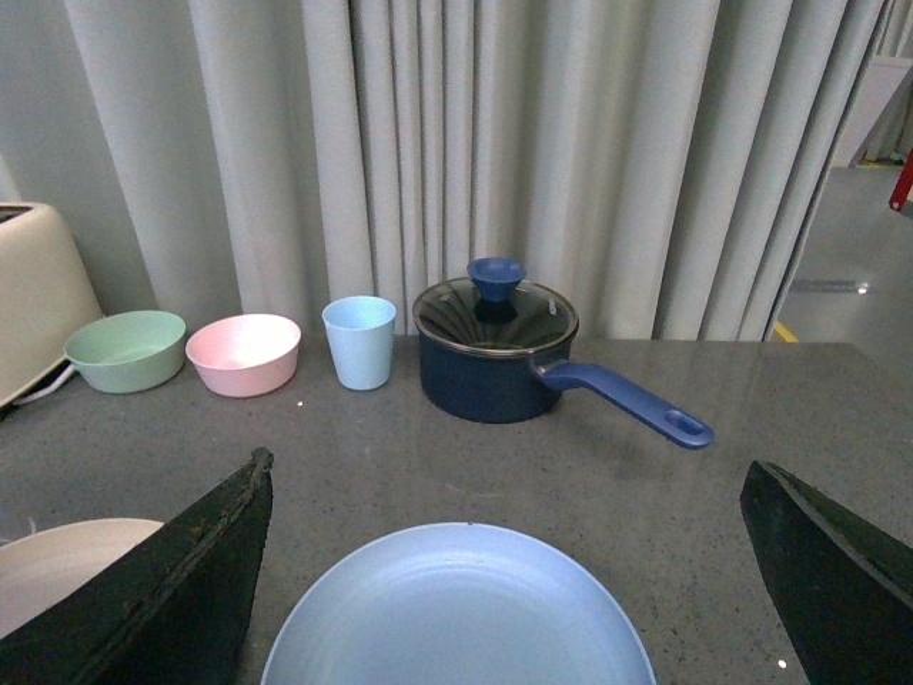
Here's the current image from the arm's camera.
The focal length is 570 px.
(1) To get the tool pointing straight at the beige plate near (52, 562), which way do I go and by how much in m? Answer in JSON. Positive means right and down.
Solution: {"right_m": -0.290, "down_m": 0.254}
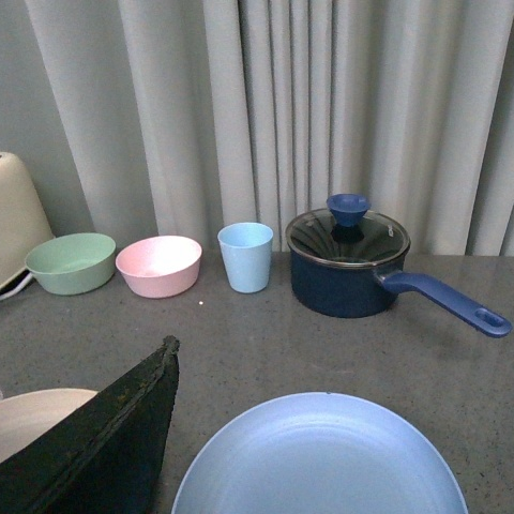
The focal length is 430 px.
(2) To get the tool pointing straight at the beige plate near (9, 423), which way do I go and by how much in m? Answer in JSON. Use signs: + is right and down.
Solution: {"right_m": -0.291, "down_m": 0.253}
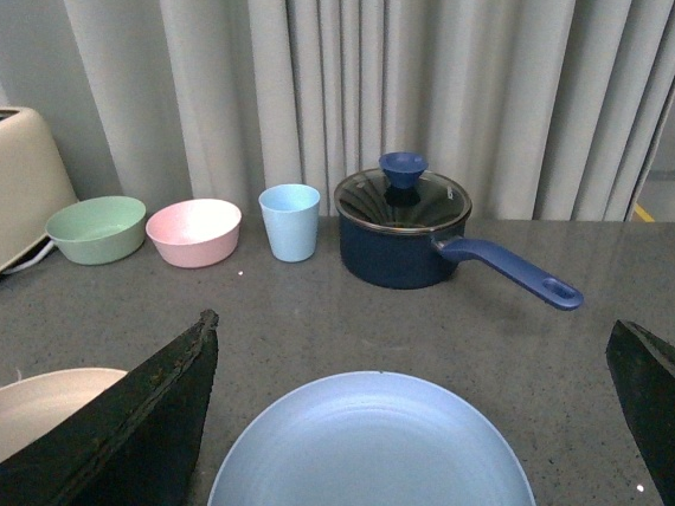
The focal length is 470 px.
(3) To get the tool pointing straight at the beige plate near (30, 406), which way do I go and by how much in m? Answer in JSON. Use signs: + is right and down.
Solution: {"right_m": -0.292, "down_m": 0.253}
